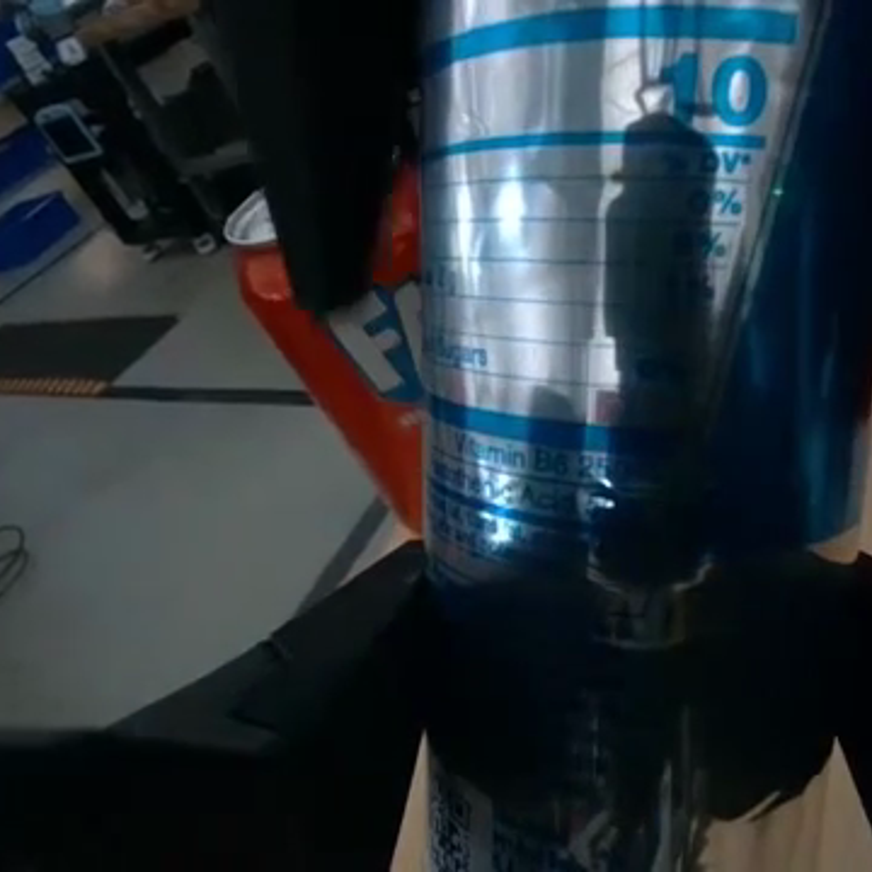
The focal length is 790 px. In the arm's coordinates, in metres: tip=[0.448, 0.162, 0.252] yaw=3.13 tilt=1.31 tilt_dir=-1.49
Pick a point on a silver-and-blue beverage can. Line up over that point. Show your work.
Silver-and-blue beverage can: at (618, 316)
Spot straight below the gripper: (625, 579)
Error right in the image: about 0.012 m
Error up in the image: about -0.015 m, after correcting for the viewing angle (in raw pixels, the point is above the landing spot)
Image right, in the arm's axes = (cos(yaw), sin(yaw)) = (cos(3.13), sin(3.13)) = (-1.000, 0.012)
Image up, in the arm's axes = (-sin(yaw), cos(yaw)) = (-0.012, -1.000)
Move = error right * image right + error up * image up = 0.012 * (-1.000, 0.012) + (-0.015) * (-0.012, -1.000) = (-0.012, 0.015) m
Target = tip + move = (0.448, 0.162) + (-0.012, 0.015) = (0.436, 0.177) m
Distance to move = sqrt((-0.012)^2 + 0.015^2) = 0.019 m
Already lined up (within 0.02 m)? 0.019 < 0.02, so yes
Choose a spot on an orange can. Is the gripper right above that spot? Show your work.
Orange can: at (335, 340)
Spot straight below the gripper: (625, 579)
Error right in the image: about -0.074 m
Error up in the image: about 0.114 m
Image right, in the arm's axes = (cos(yaw), sin(yaw)) = (cos(3.13), sin(3.13)) = (-1.000, 0.012)
Image up, in the arm's axes = (-sin(yaw), cos(yaw)) = (-0.012, -1.000)
Move = error right * image right + error up * image up = -0.074 * (-1.000, 0.012) + 0.114 * (-0.012, -1.000) = (0.073, -0.115) m
Target = tip + move = (0.448, 0.162) + (0.073, -0.115) = (0.521, 0.047) m
Distance to move = sqrt(0.073^2 + (-0.115)^2) = 0.136 m
Lined up (within 0.02 m)? 0.136 >= 0.02, so no
